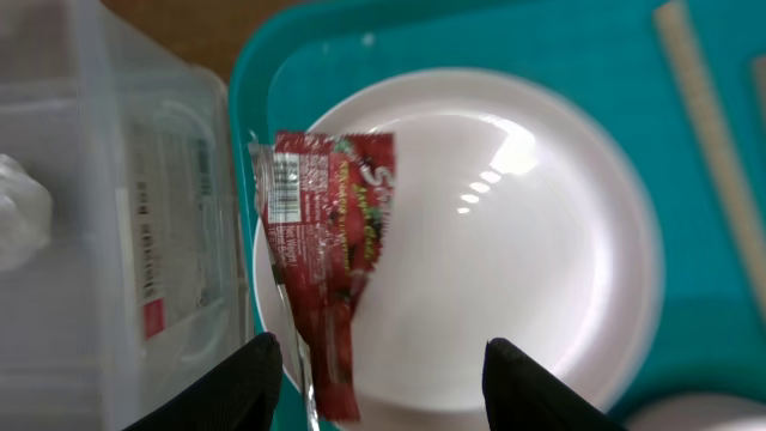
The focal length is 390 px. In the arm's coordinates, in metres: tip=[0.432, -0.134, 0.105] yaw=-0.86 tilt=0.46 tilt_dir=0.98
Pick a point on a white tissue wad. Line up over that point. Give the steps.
White tissue wad: pixel (25, 196)
Going straight down, the gripper lands at: (409, 279)
Error right in the picture ≈ -0.221 m
Error up in the picture ≈ 0.041 m
Picture right, in the arm's axes = (cos(yaw), sin(yaw)) = (cos(-0.86), sin(-0.86)) = (0.652, -0.758)
Picture up, in the arm's axes = (-sin(yaw), cos(yaw)) = (0.758, 0.652)
Move = error right × picture right + error up × picture up = -0.221 × (0.652, -0.758) + 0.041 × (0.758, 0.652) = (-0.113, 0.194) m
Target = tip + move = (0.432, -0.134) + (-0.113, 0.194) = (0.319, 0.060) m
Length of the move = √((-0.113)² + 0.194²) = 0.225 m
Lined up before the move (within 0.02 m)? 0.225 ≥ 0.02, so no
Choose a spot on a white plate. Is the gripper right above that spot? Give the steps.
White plate: pixel (522, 258)
Going straight down, the gripper lands at: (409, 279)
Error right in the picture ≈ 0.057 m
Error up in the picture ≈ 0.012 m
Picture right, in the arm's axes = (cos(yaw), sin(yaw)) = (cos(-0.86), sin(-0.86)) = (0.652, -0.758)
Picture up, in the arm's axes = (-sin(yaw), cos(yaw)) = (0.758, 0.652)
Move = error right × picture right + error up × picture up = 0.057 × (0.652, -0.758) + 0.012 × (0.758, 0.652) = (0.046, -0.035) m
Target = tip + move = (0.432, -0.134) + (0.046, -0.035) = (0.478, -0.169) m
Length of the move = √(0.046² + (-0.035)²) = 0.058 m
Lined up (within 0.02 m)? 0.058 ≥ 0.02, so no
